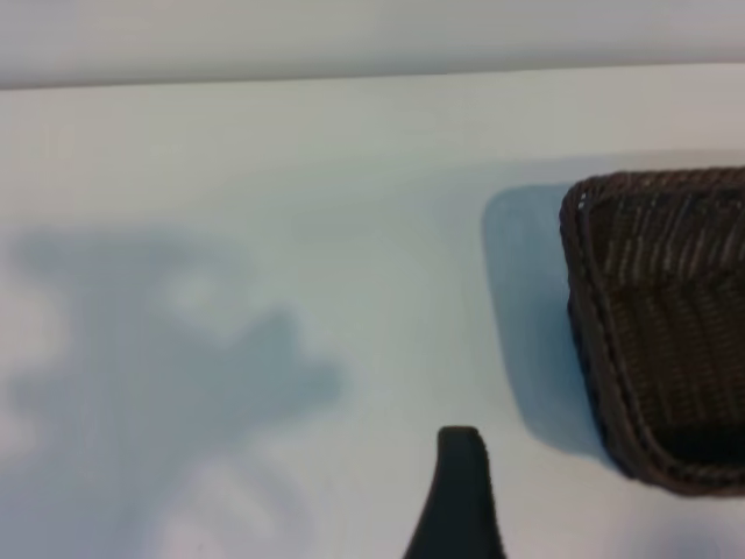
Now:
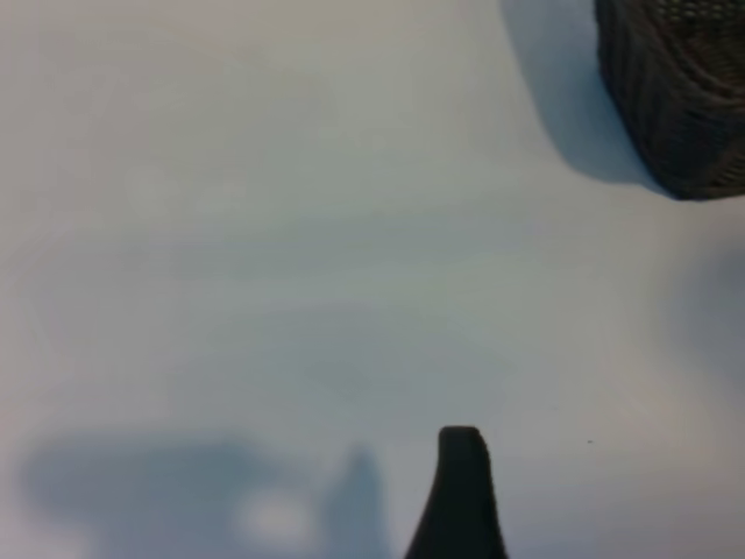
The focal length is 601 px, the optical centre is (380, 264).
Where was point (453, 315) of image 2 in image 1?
out of view
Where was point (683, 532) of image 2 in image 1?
out of view
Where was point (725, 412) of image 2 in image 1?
out of view
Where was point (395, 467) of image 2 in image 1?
out of view
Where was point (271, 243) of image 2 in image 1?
out of view
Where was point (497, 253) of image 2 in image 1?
out of view
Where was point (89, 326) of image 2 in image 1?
out of view
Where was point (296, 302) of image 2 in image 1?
out of view
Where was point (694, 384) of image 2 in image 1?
out of view
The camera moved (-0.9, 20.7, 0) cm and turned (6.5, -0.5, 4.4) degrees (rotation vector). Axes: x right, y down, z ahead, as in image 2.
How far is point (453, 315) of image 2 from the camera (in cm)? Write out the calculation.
In image 1: out of view, so can't triangulate
Depth: about 24.1 cm
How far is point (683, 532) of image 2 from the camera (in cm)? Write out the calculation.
In image 1: out of view, so can't triangulate
Depth: about 19.9 cm
